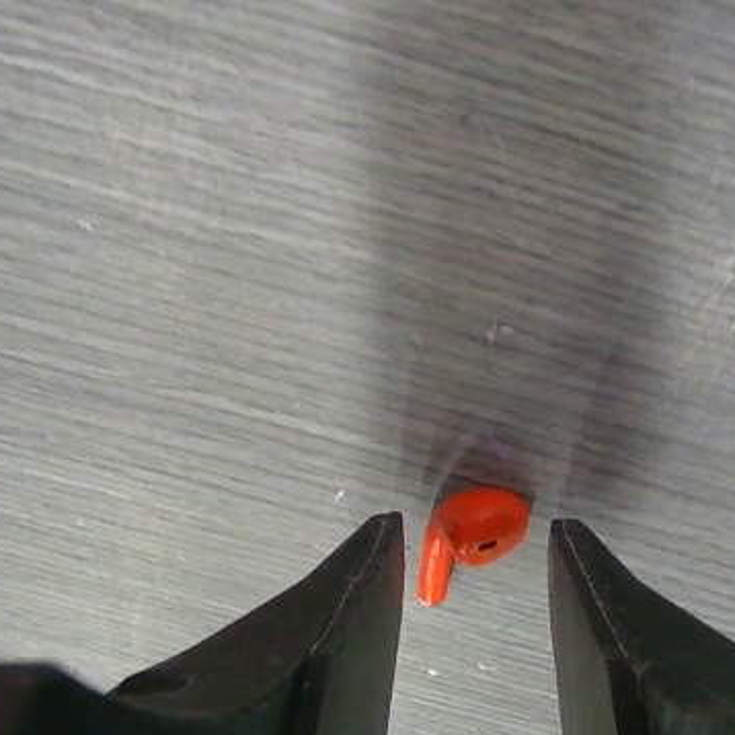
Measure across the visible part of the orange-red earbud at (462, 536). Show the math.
Physical size ~ 2.4 cm
Endpoints: (421, 567), (518, 495)
Apparent size = sqrt((518 - 421)**2 + (567 - 495)**2) = 121 px
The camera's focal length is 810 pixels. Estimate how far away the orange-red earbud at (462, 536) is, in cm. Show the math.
Distance from the camera = focal length * physical size / apparent size = 810 * 2.4 / 121 = 16.1 cm
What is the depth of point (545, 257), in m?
0.129
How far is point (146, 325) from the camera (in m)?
0.144
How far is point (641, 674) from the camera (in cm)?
7.5
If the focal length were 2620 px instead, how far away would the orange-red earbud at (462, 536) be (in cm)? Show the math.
Distance from the camera = focal length * physical size / apparent size = 2620 * 2.4 / 121 = 52.0 cm
